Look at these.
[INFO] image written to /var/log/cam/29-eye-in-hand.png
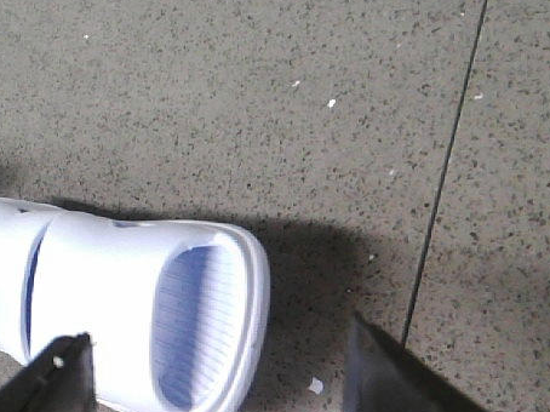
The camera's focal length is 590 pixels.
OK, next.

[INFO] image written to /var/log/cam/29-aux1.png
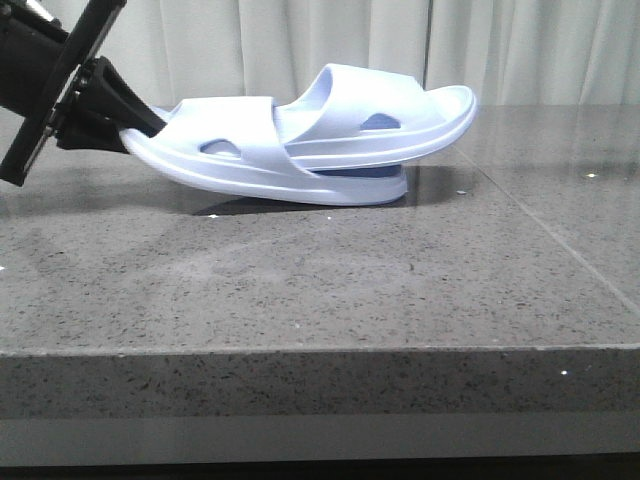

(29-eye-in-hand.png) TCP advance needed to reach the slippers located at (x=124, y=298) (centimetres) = 14.5
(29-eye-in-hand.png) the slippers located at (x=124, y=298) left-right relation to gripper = left
